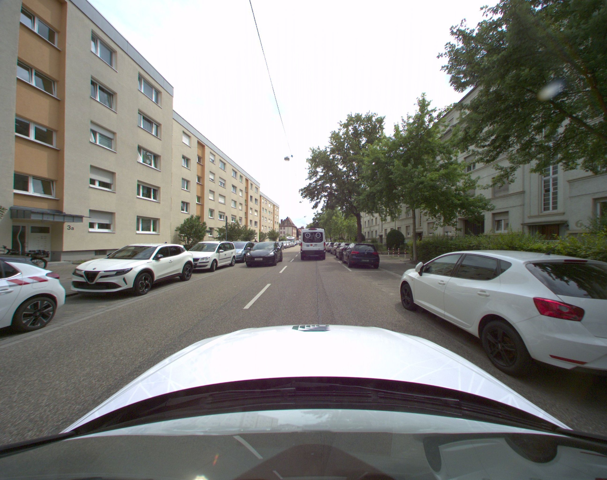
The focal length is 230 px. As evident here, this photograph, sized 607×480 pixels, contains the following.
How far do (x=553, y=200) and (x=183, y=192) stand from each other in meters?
33.8

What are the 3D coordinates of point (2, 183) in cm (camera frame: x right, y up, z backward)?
(-1388, 246, -1034)

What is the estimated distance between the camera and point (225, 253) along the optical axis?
44.6 ft

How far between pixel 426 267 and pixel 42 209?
59.7ft

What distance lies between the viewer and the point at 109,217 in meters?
15.6

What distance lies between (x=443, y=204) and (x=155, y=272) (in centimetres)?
1604

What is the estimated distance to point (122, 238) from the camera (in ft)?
53.9

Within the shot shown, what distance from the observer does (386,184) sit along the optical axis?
632 inches

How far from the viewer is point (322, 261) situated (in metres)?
16.6

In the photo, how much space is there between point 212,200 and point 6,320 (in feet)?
108

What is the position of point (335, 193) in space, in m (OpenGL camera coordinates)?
(4.09, 6.56, -33.60)

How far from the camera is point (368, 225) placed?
201 feet

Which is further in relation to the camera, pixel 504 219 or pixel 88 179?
pixel 504 219

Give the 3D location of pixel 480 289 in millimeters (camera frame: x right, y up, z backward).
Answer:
(2380, -691, -3134)

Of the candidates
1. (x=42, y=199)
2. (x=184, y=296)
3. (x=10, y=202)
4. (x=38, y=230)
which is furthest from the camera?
(x=38, y=230)

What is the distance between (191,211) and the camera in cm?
2904

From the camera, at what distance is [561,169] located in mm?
6928

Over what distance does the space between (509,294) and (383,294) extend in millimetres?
4169

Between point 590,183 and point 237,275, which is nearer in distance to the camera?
point 237,275

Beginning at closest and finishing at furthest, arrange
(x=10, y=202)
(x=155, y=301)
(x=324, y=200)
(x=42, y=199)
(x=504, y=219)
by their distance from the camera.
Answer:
(x=155, y=301), (x=10, y=202), (x=42, y=199), (x=504, y=219), (x=324, y=200)

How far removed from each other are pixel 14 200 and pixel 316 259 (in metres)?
17.0

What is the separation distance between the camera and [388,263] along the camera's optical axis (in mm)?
16498

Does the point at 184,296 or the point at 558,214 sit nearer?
the point at 184,296
